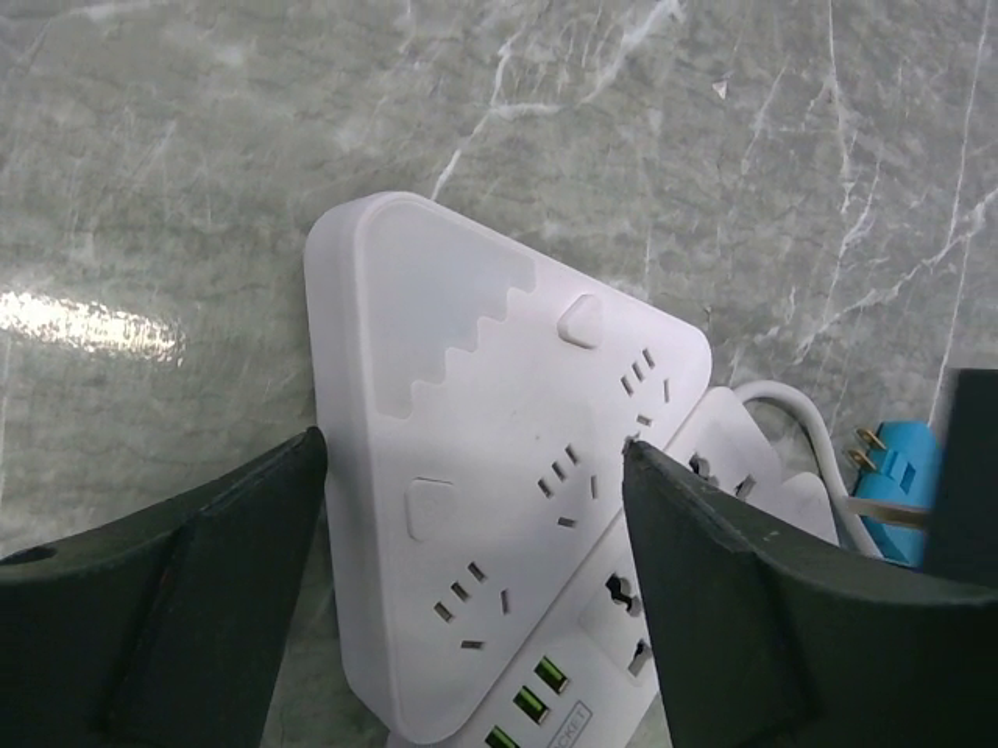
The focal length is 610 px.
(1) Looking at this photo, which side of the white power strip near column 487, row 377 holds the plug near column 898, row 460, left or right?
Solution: Right
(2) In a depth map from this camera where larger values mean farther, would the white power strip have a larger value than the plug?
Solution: No
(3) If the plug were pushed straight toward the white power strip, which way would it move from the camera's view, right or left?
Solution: Left
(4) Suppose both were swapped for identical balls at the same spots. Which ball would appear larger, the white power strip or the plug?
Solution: The white power strip
